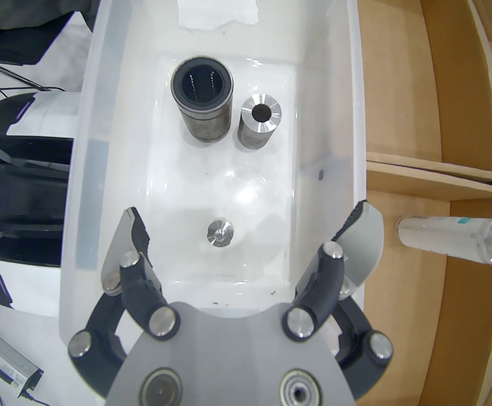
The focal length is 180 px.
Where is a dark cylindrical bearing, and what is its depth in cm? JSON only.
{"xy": [202, 85], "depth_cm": 17.2}
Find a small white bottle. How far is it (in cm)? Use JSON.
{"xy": [421, 230], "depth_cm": 19.0}
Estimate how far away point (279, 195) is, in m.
0.222
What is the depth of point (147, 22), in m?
0.177
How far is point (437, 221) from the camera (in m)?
0.179
